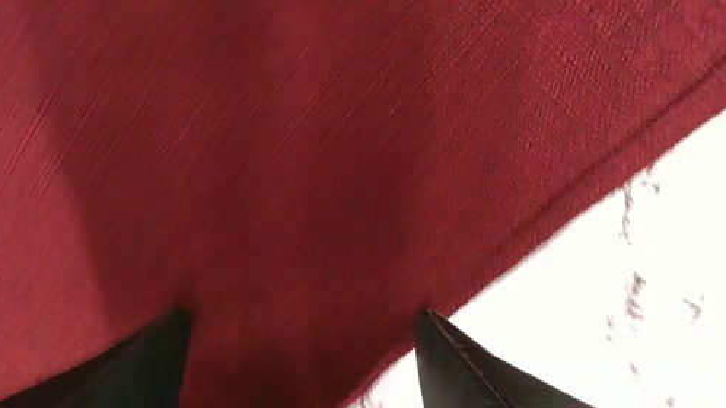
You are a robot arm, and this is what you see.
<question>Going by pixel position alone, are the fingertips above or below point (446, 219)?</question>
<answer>below</answer>
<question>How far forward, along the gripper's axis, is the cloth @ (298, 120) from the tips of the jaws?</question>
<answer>0.018 m</answer>
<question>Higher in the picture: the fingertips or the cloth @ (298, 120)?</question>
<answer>the cloth @ (298, 120)</answer>
